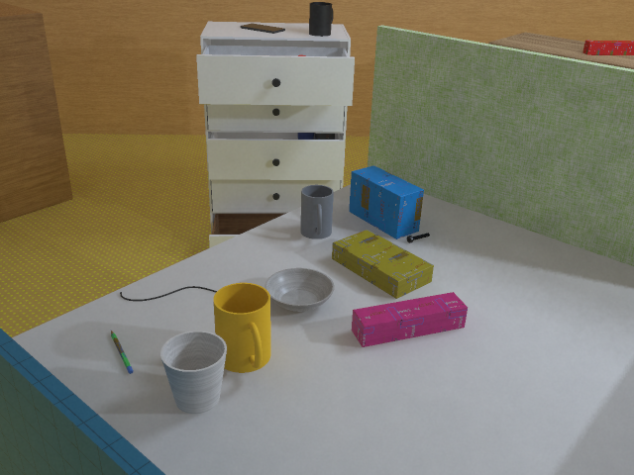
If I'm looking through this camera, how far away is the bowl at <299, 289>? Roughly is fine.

1.13 m

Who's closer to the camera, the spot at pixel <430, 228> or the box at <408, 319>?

the box at <408, 319>

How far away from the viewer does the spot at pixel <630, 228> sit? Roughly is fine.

1.23 m

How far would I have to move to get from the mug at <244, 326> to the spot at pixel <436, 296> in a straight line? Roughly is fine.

0.34 m

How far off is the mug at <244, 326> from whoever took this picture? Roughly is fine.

0.90 m

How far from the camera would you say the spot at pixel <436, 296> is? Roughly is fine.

1.06 m

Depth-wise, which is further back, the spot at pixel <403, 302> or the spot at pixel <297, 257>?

the spot at pixel <297, 257>

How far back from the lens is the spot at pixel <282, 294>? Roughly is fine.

1.12 m

